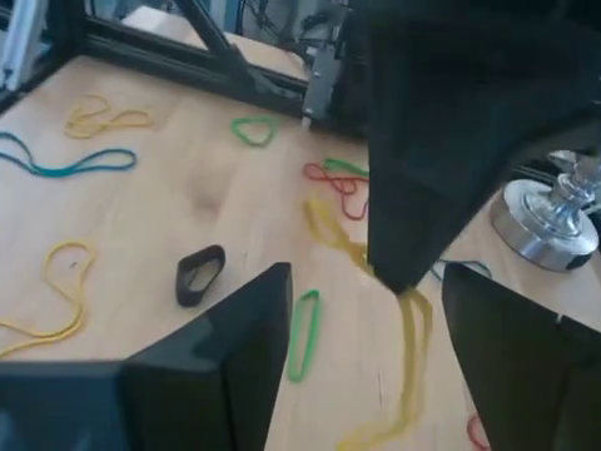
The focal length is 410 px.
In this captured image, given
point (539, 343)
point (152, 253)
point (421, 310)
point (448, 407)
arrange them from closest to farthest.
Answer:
point (539, 343), point (448, 407), point (152, 253), point (421, 310)

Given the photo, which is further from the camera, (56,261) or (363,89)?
(363,89)

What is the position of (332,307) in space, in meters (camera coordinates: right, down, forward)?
(0.028, 0.071, 0.355)

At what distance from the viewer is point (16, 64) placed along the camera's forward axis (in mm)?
446

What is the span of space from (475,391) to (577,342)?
0.104 ft

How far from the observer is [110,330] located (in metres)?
0.298

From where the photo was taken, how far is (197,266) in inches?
12.92

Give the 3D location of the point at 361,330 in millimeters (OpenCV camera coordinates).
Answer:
(52, 89, 347)

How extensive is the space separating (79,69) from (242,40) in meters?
0.254

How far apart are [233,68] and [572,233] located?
1.500 feet

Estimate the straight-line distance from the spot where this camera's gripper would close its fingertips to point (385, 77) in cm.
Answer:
5.8

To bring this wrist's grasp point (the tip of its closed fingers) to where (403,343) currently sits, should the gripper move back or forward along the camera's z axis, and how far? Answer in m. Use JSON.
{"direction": "forward", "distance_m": 0.238}

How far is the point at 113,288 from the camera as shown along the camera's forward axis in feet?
1.052

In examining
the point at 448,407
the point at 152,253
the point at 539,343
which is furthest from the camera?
the point at 152,253

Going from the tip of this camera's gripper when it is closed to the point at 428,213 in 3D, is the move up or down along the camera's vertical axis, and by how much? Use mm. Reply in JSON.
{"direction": "up", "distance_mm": 21}

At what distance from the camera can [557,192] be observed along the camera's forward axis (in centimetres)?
45.6

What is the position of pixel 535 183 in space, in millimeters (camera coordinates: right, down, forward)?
(304, -54, 508)

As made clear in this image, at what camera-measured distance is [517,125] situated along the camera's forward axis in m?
0.096

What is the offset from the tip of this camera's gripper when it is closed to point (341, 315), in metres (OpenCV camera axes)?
(0.017, 0.059, 0.244)

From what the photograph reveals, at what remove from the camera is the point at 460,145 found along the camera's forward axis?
100mm

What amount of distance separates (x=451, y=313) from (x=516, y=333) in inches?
1.14

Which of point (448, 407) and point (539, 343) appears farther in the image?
point (448, 407)

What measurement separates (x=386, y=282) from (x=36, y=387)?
0.097 m

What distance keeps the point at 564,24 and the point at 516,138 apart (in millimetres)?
30

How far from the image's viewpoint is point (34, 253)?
1.066ft

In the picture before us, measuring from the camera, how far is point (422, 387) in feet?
1.058

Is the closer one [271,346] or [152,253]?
[271,346]
